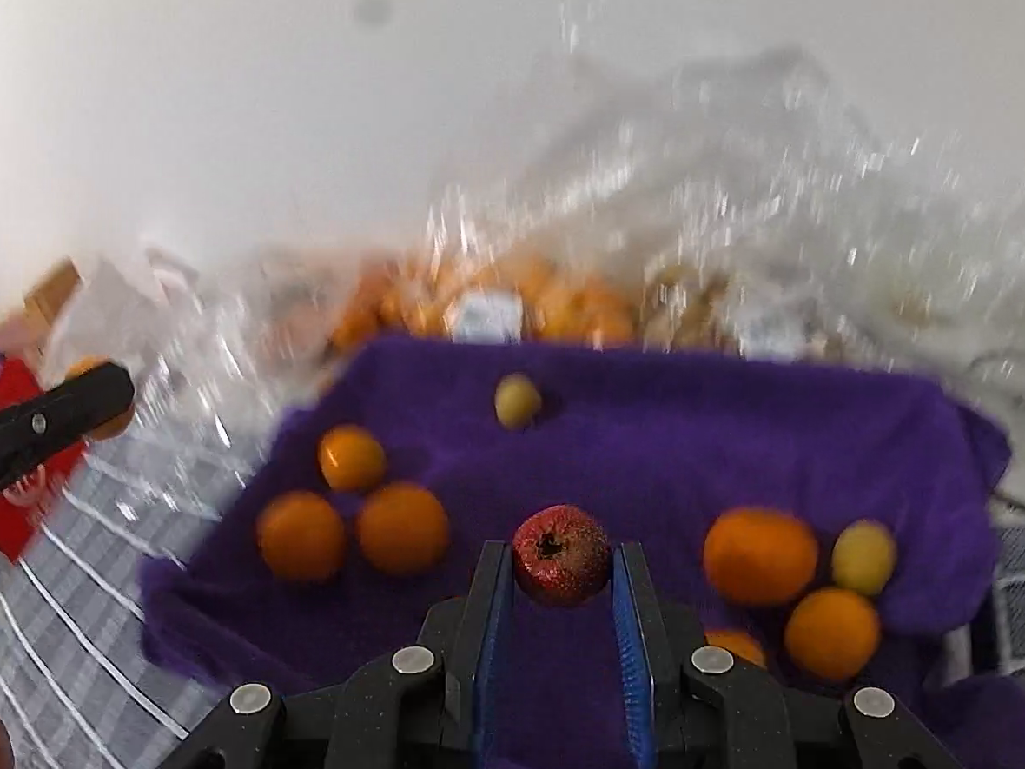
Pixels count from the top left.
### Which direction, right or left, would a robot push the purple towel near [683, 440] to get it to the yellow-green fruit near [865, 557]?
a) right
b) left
a

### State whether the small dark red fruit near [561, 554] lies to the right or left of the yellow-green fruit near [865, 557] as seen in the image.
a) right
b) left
b

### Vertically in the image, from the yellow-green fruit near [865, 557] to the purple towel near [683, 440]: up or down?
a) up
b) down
a

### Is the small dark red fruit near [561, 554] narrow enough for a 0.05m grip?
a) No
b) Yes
b

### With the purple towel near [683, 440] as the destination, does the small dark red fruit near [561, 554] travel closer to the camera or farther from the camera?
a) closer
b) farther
b

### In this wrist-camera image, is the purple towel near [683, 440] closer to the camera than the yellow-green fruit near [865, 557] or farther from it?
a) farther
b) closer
a

